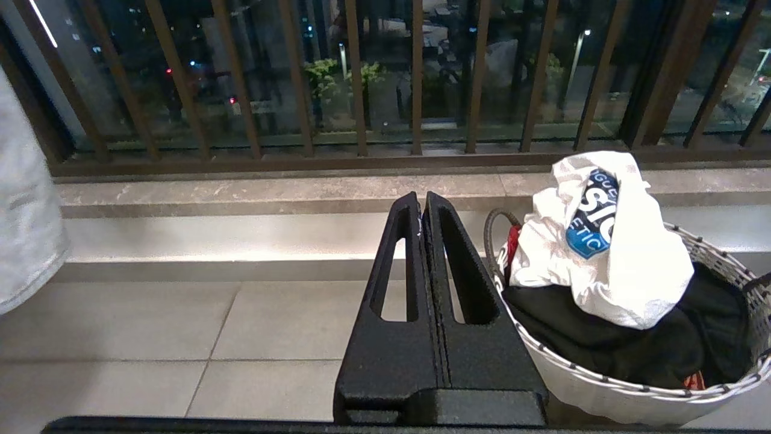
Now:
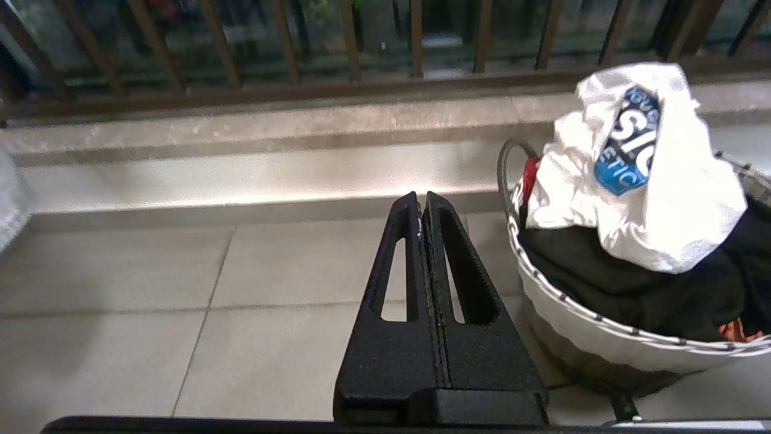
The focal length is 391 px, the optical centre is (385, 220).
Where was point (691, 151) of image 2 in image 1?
[644, 223]
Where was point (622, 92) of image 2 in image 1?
[588, 173]
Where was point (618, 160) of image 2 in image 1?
[585, 228]
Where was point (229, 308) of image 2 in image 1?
[229, 360]
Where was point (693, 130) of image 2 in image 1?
[646, 205]
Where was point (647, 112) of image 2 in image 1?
[607, 189]
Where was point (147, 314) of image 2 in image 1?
[149, 363]
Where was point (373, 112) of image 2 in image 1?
[377, 182]
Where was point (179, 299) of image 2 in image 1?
[181, 349]
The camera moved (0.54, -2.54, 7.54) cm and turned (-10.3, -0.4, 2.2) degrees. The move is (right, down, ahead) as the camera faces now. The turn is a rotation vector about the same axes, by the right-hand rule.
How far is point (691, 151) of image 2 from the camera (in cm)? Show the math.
Match in image 1: (644, 223)
Lens distortion: small
Without the rotation = (644, 223) rotated by (10.3, 0.4, -2.2) degrees = (651, 142)
Parallax in x = 651 - 691 = -40 px
Pixels from centre = 651 - 385 = 266 px
Depth = (focal length · move right - pixels from centre · move ahead) / parallax = (391 · 0.54 - 266 · 7.54) / (-40) = (211.14 - 2005.64) / (-40) = -1794.5 / (-40) = 44.9 cm
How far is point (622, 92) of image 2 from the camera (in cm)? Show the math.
Match in image 1: (588, 173)
Lens distortion: small
Without the rotation = (588, 173) rotated by (10.3, 0.4, -2.2) degrees = (596, 91)
Parallax in x = 596 - 622 = -26 px
Pixels from centre = 596 - 385 = 211 px
Depth = (focal length · move right - pixels from centre · move ahead) / parallax = (391 · 0.54 - 211 · 7.54) / (-26) = (211.14 - 1590.94) / (-26) = -1379.8 / (-26) = 53.1 cm
